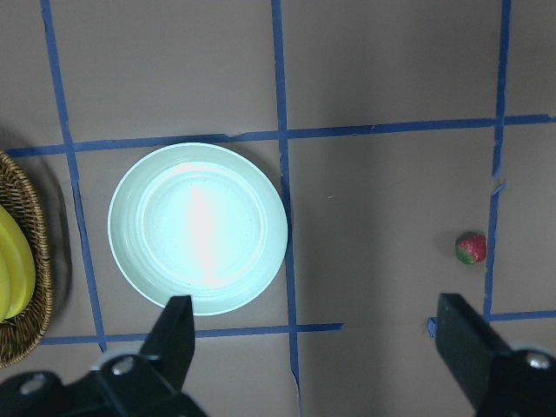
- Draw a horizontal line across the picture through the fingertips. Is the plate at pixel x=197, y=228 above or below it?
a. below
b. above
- b. above
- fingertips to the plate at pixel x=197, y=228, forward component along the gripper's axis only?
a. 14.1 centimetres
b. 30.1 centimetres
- b. 30.1 centimetres
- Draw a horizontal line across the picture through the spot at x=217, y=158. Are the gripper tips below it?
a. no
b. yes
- b. yes
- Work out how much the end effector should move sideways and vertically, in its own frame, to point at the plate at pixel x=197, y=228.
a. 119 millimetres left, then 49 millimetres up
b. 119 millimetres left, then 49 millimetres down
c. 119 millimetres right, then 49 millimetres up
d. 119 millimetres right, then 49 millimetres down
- b. 119 millimetres left, then 49 millimetres down
